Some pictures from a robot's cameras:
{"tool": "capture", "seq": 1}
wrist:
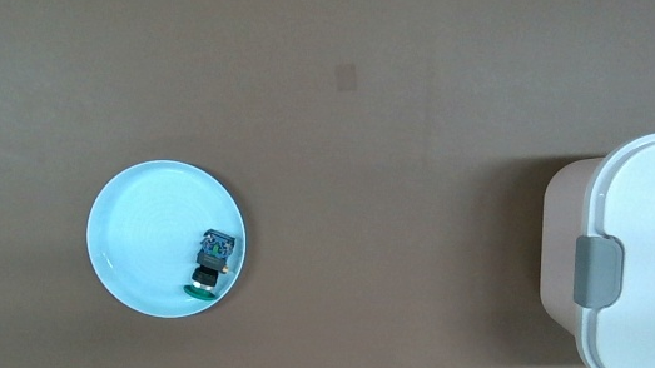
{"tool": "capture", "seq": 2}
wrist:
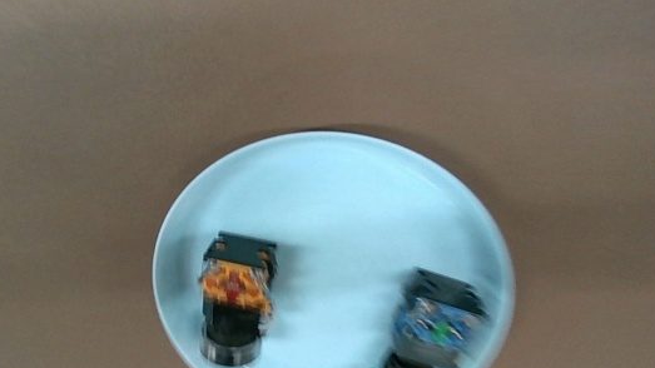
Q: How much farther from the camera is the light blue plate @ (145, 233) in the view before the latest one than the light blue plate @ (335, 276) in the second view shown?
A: 0.314 metres
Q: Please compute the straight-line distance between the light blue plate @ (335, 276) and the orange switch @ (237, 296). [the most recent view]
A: 0.054 metres
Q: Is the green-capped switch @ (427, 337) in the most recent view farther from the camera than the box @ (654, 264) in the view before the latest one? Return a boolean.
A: false
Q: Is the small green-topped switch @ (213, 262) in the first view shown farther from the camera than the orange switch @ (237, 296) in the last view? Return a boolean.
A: true
